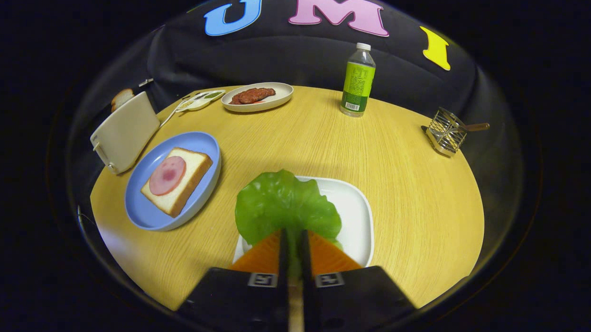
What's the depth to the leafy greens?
14.0 cm

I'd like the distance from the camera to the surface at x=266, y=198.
14.4 cm

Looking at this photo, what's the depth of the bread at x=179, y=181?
16.1 cm

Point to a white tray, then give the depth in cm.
x=356, y=209, 16.7 cm

